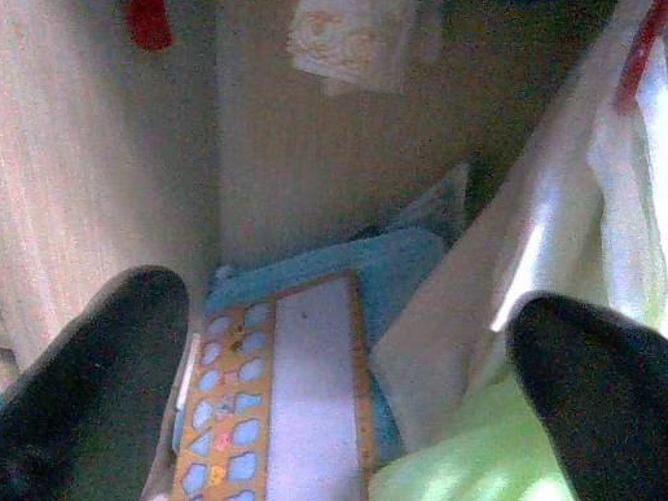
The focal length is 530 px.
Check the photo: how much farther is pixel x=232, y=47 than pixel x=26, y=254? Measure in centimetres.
22.6 centimeters
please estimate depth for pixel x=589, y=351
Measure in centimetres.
7.7 centimeters
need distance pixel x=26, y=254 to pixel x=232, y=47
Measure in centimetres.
30.8 centimeters
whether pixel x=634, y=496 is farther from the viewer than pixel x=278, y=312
no
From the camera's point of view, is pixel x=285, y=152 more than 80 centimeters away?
no
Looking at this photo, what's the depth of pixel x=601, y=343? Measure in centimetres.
7.5 centimeters
